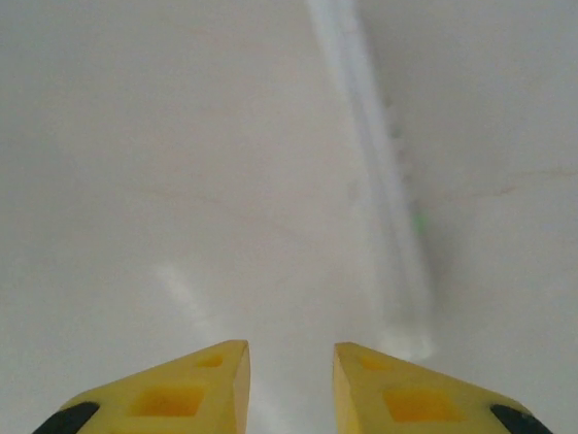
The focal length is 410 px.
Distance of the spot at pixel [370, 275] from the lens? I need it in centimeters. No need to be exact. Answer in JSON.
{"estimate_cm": 18}
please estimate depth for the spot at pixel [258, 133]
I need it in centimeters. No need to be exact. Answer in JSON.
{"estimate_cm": 20}
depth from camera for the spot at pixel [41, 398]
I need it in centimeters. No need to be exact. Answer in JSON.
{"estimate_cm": 23}
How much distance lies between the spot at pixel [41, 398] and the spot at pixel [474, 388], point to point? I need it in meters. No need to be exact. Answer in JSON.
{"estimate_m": 0.24}
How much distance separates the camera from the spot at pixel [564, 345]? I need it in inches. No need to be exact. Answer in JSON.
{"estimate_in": 6}
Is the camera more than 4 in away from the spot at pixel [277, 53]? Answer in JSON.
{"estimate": true}
